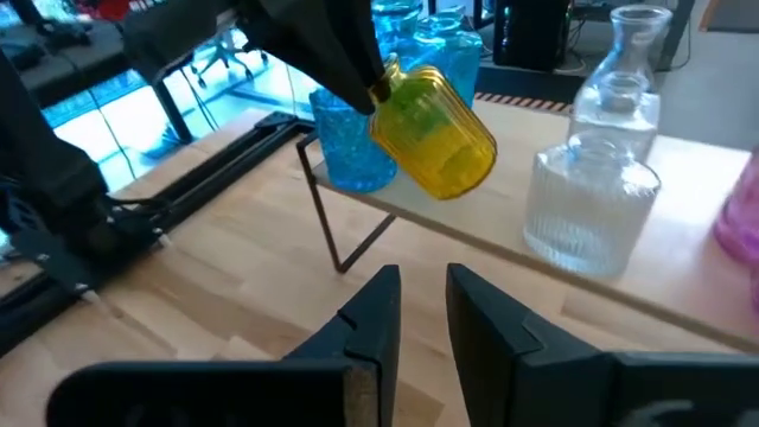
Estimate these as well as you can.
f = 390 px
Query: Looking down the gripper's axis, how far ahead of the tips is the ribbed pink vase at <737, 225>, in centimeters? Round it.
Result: About 13 cm
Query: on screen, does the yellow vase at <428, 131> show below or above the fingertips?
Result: Above
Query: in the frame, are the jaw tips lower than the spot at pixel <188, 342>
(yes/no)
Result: No
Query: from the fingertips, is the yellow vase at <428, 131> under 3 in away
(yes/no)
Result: No
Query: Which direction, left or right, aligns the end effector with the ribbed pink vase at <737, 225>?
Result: Right
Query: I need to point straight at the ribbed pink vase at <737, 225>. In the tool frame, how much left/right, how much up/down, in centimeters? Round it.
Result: 21 cm right and 4 cm down
